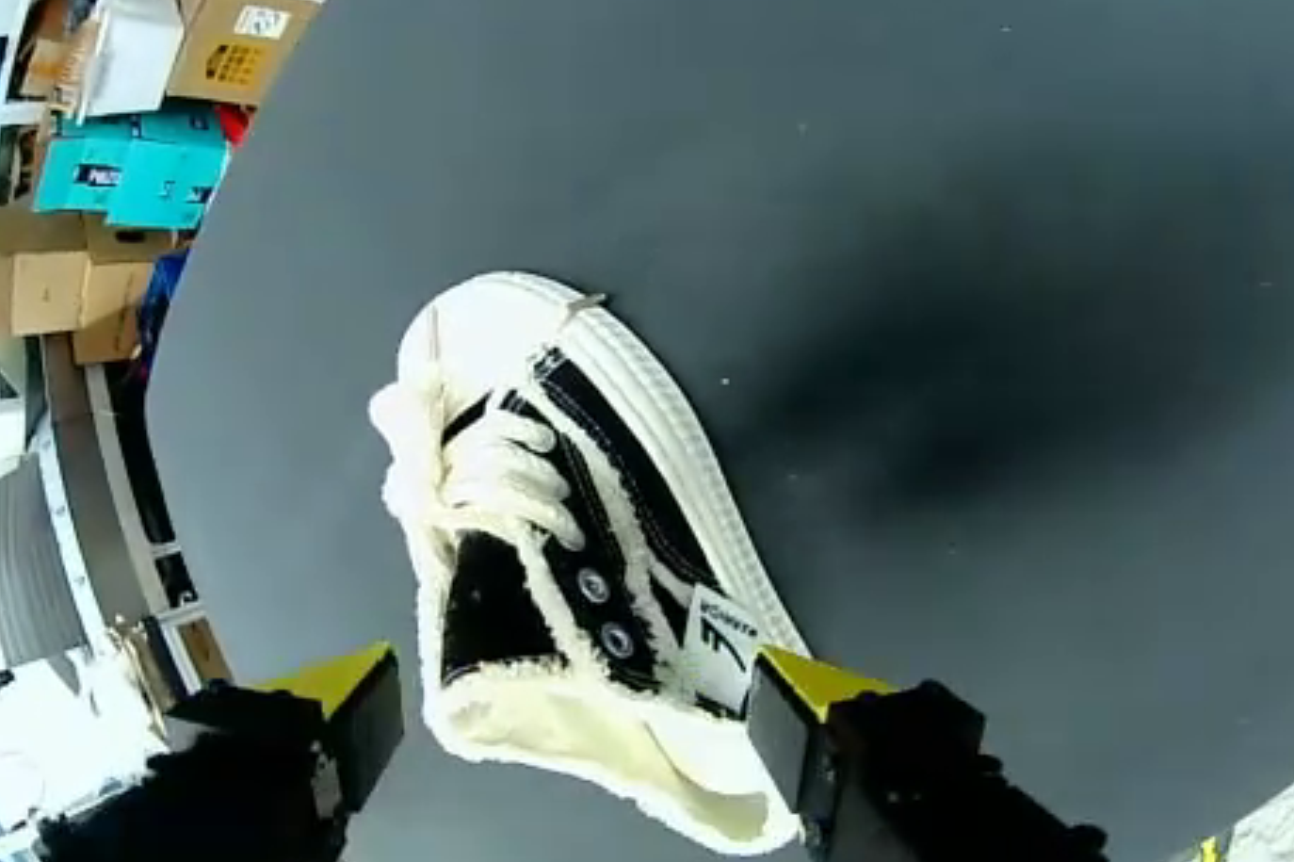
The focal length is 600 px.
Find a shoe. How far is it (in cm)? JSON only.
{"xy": [569, 527], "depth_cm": 17.4}
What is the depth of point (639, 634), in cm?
16.3
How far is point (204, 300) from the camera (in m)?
0.473
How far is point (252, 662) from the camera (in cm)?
53.4
